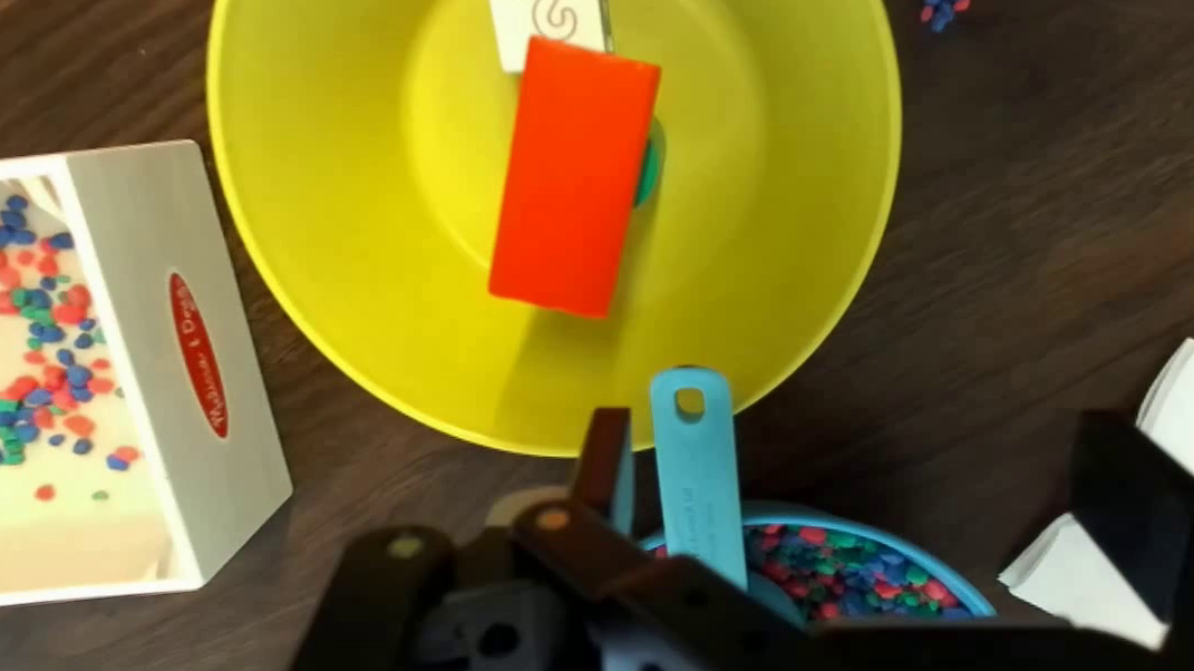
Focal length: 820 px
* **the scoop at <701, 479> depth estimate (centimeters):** 22.7
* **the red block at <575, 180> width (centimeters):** 2.9
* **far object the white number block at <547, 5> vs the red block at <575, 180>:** white number block
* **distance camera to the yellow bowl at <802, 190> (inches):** 9.9
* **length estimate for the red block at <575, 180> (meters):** 0.058
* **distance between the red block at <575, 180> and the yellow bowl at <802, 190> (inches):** 3.5
